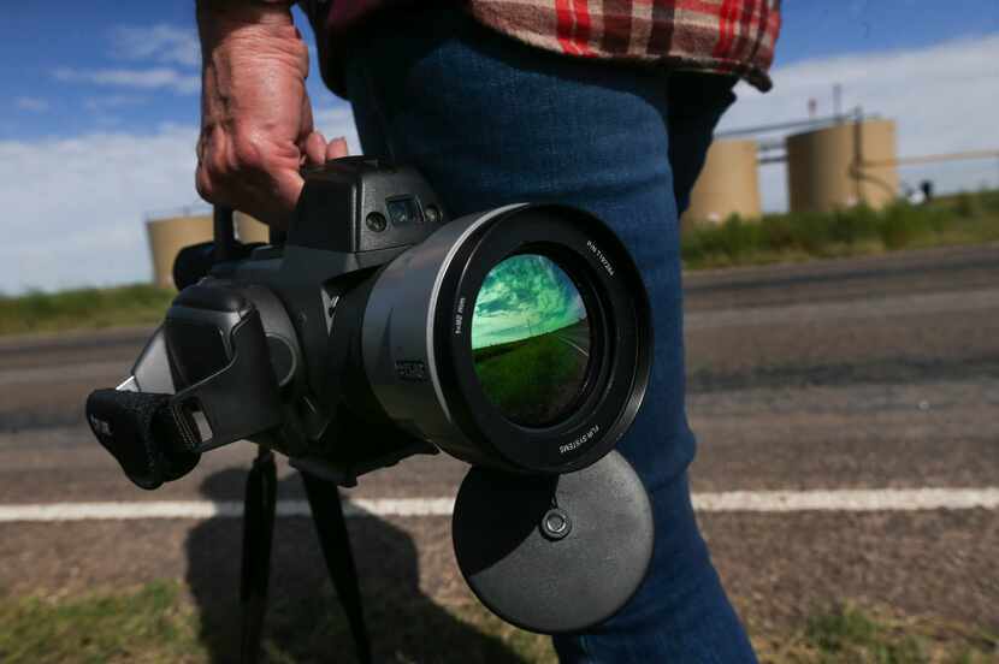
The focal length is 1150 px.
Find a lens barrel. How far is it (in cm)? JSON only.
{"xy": [513, 338], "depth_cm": 51.3}
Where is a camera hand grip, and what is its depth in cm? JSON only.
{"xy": [145, 434], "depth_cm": 54.1}
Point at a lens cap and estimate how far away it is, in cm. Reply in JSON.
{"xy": [555, 543], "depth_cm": 54.2}
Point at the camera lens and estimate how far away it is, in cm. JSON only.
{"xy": [531, 339], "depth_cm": 51.8}
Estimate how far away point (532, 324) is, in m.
0.519
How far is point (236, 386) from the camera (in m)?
0.547
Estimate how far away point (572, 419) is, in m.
0.510
